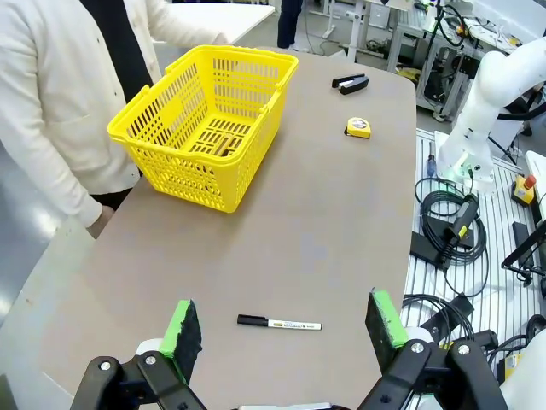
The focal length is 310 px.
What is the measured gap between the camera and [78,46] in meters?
0.436

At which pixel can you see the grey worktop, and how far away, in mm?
(324, 214), 609 mm

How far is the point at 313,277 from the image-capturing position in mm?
531

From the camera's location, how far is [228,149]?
70.5cm

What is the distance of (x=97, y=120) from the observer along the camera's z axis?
567mm

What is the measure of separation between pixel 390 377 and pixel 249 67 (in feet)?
2.298

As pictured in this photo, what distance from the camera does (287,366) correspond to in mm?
440

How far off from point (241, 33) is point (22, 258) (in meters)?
1.799

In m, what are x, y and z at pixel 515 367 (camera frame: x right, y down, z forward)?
(0.550, 0.359, 0.466)

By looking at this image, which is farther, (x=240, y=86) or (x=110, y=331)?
(x=240, y=86)

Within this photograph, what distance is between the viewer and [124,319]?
47.3cm

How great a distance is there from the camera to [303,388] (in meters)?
0.419

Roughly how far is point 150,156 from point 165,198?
144 millimetres

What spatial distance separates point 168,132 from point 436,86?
2379mm

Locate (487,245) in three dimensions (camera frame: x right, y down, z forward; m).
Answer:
(0.615, 0.106, 0.726)

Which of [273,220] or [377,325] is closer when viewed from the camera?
[377,325]

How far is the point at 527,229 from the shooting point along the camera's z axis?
29.23 inches

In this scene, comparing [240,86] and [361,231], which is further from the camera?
[240,86]

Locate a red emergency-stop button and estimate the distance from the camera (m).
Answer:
[522,183], 0.796 m
